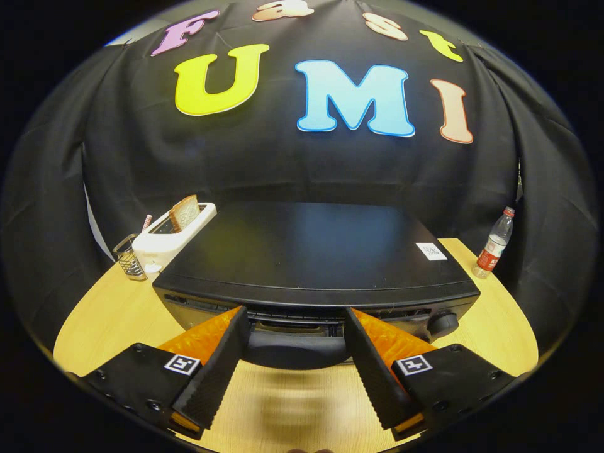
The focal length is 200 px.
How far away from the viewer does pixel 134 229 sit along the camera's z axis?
60.1 centimetres

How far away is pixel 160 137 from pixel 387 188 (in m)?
0.74

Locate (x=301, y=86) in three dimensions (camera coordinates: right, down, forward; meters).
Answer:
(-0.001, -0.446, 0.428)

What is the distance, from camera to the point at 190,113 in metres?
0.44

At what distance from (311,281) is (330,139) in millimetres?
476

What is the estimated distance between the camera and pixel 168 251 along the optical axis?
0.26 m

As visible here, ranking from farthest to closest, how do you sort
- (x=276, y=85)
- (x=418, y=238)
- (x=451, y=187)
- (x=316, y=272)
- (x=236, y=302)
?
(x=451, y=187) → (x=276, y=85) → (x=418, y=238) → (x=316, y=272) → (x=236, y=302)

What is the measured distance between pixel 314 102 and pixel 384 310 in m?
0.56

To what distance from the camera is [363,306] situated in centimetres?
13.7

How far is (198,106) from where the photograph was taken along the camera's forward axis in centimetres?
43.2

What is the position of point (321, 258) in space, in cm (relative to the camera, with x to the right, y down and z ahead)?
(1.9, 3.6, 19.3)

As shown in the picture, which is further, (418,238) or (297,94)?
(297,94)

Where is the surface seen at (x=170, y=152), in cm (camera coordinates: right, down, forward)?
(-41.0, -26.7, 49.0)

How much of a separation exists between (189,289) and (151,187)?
605 millimetres

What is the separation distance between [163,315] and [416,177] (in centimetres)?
78.7

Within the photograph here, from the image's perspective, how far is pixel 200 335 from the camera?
90 millimetres

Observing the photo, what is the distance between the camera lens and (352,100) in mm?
448

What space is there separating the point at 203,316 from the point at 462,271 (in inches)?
10.63

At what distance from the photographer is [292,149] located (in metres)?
0.52

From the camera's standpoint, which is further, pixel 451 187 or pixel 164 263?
pixel 451 187

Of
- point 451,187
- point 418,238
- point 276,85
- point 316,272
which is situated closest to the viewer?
point 316,272

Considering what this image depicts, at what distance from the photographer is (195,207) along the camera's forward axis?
38.3cm

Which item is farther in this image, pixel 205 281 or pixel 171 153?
pixel 171 153
